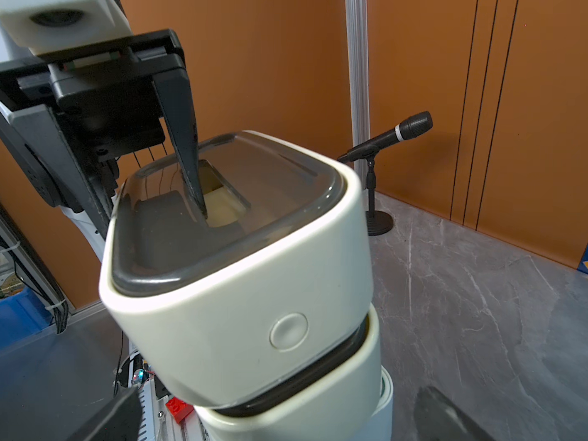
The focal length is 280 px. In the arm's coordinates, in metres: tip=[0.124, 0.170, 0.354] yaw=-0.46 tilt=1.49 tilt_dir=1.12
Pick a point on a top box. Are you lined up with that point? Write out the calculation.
Top box: pixel (233, 309)
Where the gripper would land if it went straight down: below the picture
Offset right in the picture ≈ -0.012 m
Offset up in the picture ≈ 0.017 m
Picture right, in the arm's axes = (cos(yaw), sin(yaw)) = (cos(-0.46), sin(-0.46)) = (0.896, -0.444)
Picture up, in the arm's axes = (-sin(yaw), cos(yaw)) = (0.444, 0.896)
Move = offset right * picture right + offset up * picture up = -0.012 * (0.896, -0.444) + 0.017 * (0.444, 0.896) = (-0.003, 0.021) m
Goal = tip + move = (0.124, 0.170) + (-0.003, 0.021) = (0.121, 0.191) m
Distance to move = sqrt((-0.003)^2 + 0.021^2) = 0.021 m
Lined up (within 0.02 m)? 0.021 >= 0.02, so no
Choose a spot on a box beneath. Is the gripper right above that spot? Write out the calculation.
Box beneath: pixel (294, 427)
Where the gripper would land if it went straight down: below the picture
Offset right in the picture ≈ -0.003 m
Offset up in the picture ≈ 0.022 m
Picture right, in the arm's axes = (cos(yaw), sin(yaw)) = (cos(-0.46), sin(-0.46)) = (0.896, -0.444)
Picture up, in the arm's axes = (-sin(yaw), cos(yaw)) = (0.444, 0.896)
Move = offset right * picture right + offset up * picture up = -0.003 * (0.896, -0.444) + 0.022 * (0.444, 0.896) = (0.007, 0.021) m
Goal = tip + move = (0.124, 0.170) + (0.007, 0.021) = (0.131, 0.191) m
Distance to move = sqrt(0.007^2 + 0.021^2) = 0.022 m
Lined up (within 0.02 m)? 0.022 >= 0.02, so no
